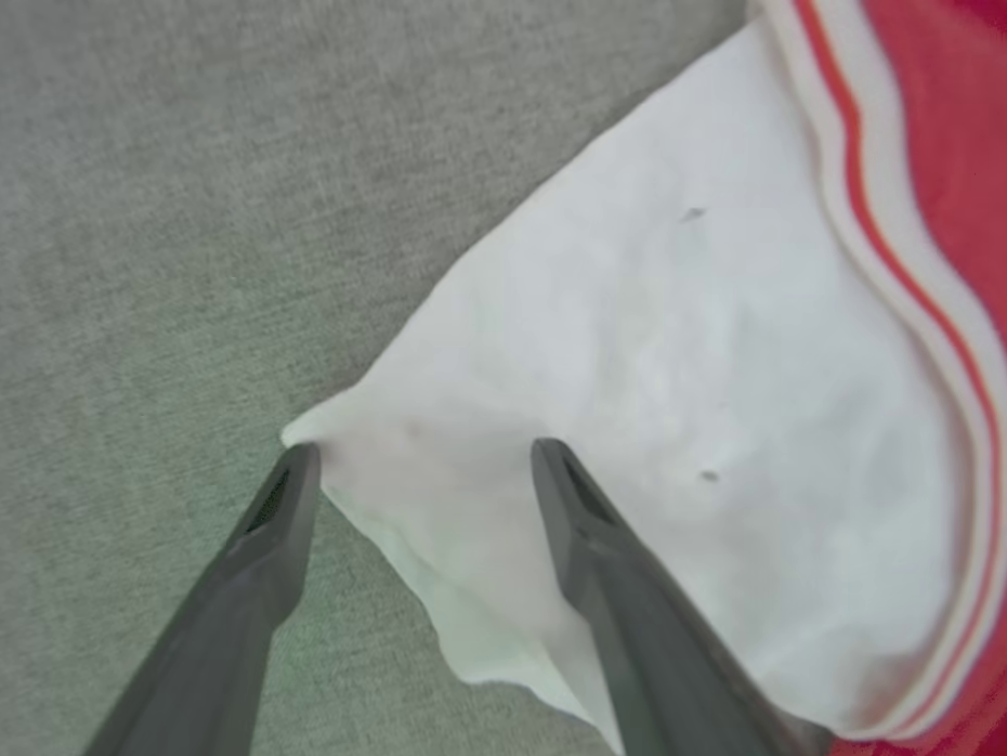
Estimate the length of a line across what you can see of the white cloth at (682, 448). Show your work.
Physical size ≈ 12.8 cm
Edge pixels: (511, 215), (872, 707)
Apparent size = √((872 - 511)² + (707 - 215)²) = 610 px
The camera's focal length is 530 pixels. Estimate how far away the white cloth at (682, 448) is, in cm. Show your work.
Depth = focal length · physical size / apparent size = 530 · 12.8 / 610 = 11.1 cm
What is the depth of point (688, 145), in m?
0.101
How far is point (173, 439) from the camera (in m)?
0.112
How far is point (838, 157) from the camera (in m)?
0.098
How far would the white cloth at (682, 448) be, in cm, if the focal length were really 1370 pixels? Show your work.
Depth = focal length · physical size / apparent size = 1370 · 12.8 / 610 = 28.7 cm
